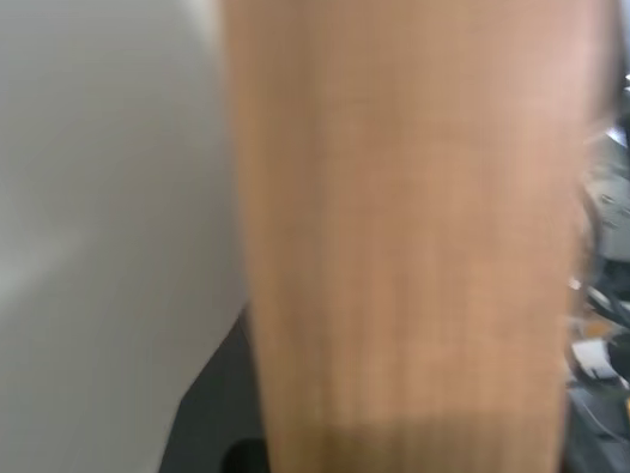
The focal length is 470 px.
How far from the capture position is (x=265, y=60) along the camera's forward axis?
4.3 cm

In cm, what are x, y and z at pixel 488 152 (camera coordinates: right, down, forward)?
(1.6, -0.8, 4.5)

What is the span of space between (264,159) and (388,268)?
16 mm

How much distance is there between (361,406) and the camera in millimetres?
49

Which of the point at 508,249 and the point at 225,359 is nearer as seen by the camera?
the point at 508,249

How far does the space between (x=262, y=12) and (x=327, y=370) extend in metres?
0.035

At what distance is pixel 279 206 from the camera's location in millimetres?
46

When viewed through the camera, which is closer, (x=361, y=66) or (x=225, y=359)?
(x=361, y=66)

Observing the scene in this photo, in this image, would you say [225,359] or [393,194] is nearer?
[393,194]

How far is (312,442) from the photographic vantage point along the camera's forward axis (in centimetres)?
5.2

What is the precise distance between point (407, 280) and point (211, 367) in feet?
0.117

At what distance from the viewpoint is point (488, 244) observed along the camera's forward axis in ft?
0.151

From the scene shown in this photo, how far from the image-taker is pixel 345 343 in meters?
0.048

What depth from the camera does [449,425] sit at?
49mm

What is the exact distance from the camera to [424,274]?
47mm

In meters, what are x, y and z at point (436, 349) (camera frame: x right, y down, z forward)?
(0.012, 0.011, 0.048)

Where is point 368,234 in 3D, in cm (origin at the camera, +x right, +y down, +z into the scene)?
(0.5, 0.0, 4.7)

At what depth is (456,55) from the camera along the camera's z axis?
43 mm
